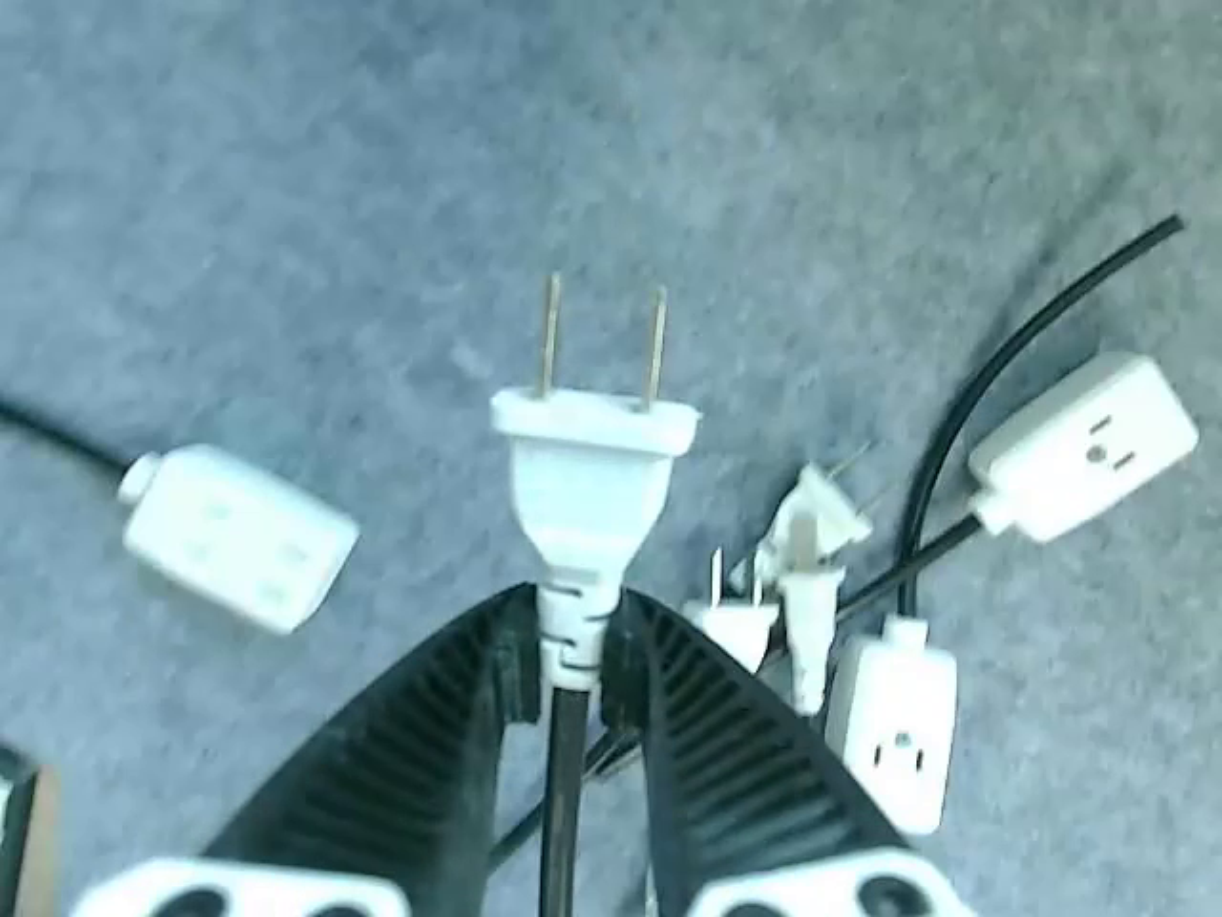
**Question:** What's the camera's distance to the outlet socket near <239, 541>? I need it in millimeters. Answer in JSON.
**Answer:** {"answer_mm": 235}

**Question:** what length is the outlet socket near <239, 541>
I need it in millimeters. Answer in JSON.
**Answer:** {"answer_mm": 62}

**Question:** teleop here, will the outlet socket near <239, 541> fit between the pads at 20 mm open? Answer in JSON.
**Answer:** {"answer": false}

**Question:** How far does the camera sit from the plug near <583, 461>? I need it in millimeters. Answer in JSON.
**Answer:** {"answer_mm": 116}

